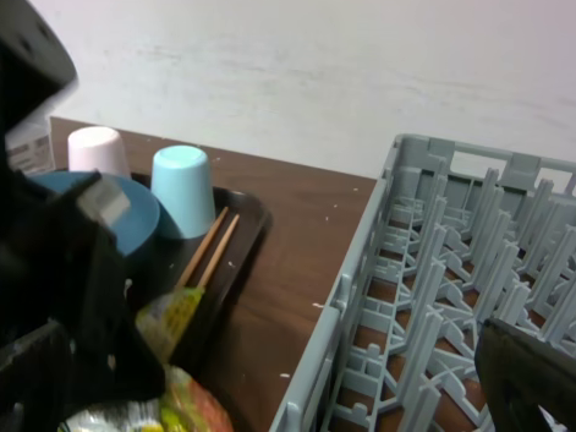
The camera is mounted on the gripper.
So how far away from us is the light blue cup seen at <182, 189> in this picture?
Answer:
About 40.8 centimeters
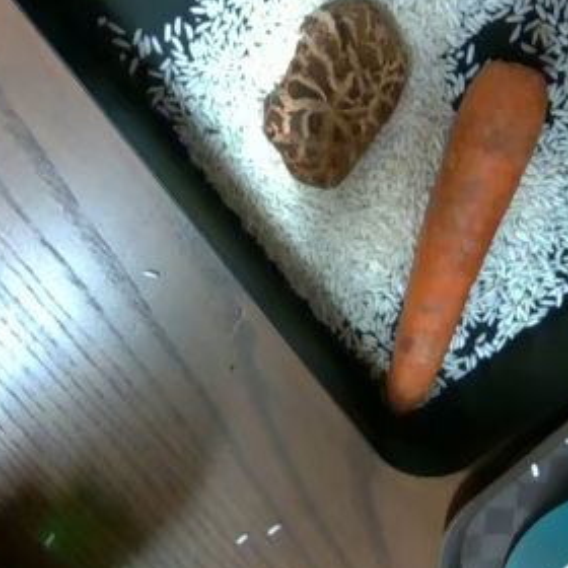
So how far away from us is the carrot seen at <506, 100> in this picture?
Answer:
About 21.5 centimeters
